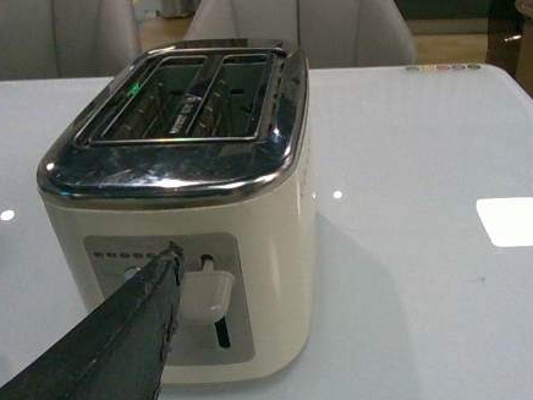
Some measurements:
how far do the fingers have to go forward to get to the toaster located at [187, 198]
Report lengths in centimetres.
12.3 cm
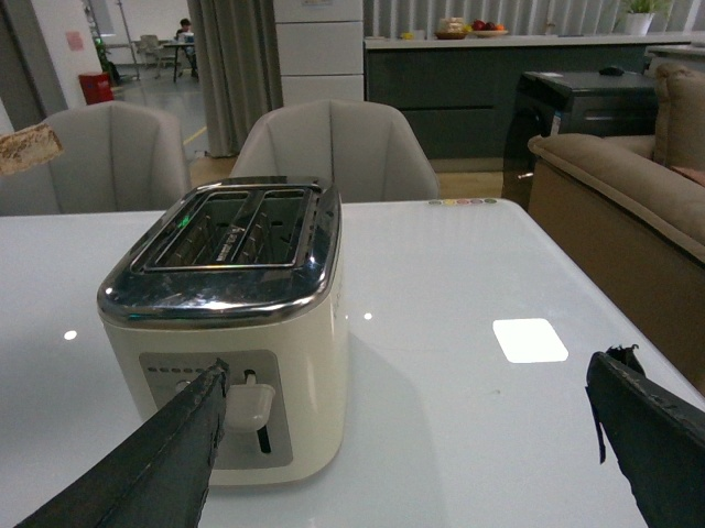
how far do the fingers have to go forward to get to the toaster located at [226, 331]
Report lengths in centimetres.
12.0 cm
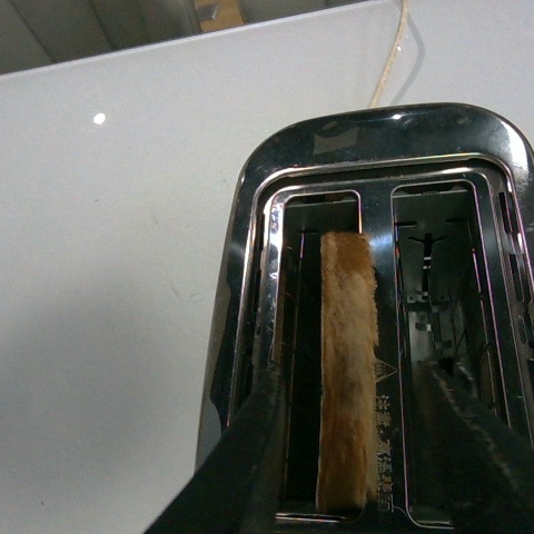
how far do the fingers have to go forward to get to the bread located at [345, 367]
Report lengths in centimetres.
4.2 cm
